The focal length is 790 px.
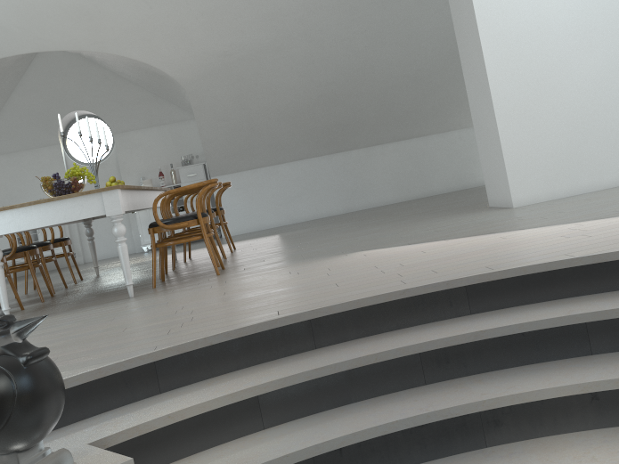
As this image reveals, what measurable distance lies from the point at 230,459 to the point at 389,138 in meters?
9.25

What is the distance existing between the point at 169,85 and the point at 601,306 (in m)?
8.17

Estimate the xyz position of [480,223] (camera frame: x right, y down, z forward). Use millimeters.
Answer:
(1310, -69, 6027)

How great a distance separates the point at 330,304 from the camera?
11.8 feet

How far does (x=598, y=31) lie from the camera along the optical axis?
22.2ft

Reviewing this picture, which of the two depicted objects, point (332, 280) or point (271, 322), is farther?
point (332, 280)

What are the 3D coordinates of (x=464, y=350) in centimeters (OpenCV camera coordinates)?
(64, 48, 327)

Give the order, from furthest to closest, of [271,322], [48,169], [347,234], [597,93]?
[48,169]
[347,234]
[597,93]
[271,322]

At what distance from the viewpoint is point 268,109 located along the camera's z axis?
35.1 ft

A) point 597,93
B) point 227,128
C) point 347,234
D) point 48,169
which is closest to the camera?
point 597,93

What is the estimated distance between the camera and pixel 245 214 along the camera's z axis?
11717mm

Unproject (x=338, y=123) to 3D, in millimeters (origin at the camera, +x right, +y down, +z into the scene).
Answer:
(420, -1554, 11205)

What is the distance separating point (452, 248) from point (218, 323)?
1.69m

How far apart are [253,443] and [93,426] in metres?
0.60

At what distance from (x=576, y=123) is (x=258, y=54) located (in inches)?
174

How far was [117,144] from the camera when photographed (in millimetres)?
12235

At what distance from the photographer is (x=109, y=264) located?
34.5 feet

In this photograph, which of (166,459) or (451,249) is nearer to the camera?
(166,459)

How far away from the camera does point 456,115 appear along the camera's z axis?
456 inches

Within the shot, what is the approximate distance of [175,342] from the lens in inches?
134

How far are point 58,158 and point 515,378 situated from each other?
33.9 feet

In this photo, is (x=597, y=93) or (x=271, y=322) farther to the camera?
(x=597, y=93)

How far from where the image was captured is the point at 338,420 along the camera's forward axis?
304 centimetres
